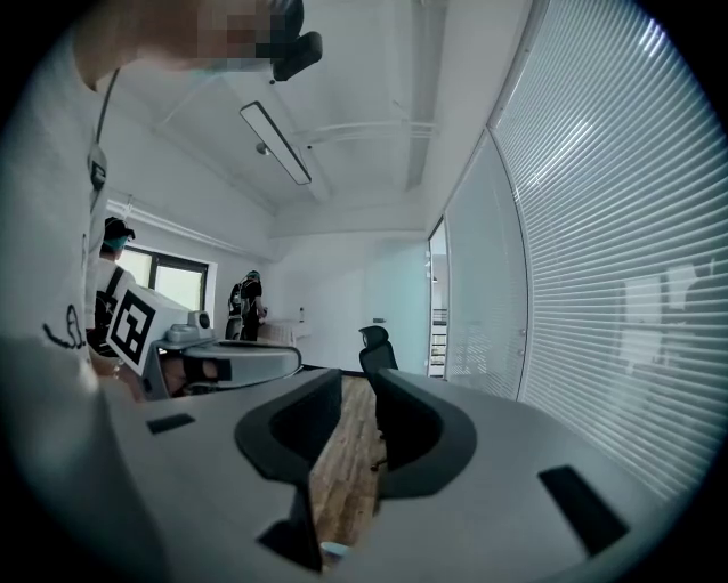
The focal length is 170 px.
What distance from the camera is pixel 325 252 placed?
2933mm

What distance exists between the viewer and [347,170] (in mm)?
2466

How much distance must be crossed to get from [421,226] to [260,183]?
2.90m

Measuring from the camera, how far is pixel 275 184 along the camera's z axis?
2524mm

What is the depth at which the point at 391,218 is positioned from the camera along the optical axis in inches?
110.97

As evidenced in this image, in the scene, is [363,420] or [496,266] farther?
[363,420]

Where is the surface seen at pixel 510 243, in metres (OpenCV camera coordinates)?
(0.771, -0.248, 0.725)

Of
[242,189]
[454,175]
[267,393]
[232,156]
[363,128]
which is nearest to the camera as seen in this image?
[267,393]

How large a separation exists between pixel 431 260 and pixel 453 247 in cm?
107.0

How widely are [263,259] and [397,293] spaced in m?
2.50

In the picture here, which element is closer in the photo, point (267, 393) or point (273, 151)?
point (267, 393)

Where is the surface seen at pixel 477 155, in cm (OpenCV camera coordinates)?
(80.8, -96.0, 89.1)

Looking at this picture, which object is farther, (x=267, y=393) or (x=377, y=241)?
(x=377, y=241)

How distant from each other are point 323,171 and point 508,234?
9.170 feet

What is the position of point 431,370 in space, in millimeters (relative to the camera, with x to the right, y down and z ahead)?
(1107, 1292, 2578)

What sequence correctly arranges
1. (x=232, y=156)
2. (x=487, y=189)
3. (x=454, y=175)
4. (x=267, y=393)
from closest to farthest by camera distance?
(x=267, y=393)
(x=487, y=189)
(x=454, y=175)
(x=232, y=156)

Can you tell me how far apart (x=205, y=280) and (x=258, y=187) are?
1848mm

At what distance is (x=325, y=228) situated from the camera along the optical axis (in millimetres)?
2973

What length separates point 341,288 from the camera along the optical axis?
2845mm

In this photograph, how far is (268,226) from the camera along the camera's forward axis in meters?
3.10

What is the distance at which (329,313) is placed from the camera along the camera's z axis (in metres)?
2.85

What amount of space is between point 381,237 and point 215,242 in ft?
8.31

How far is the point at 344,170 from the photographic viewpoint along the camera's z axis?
8.087 feet
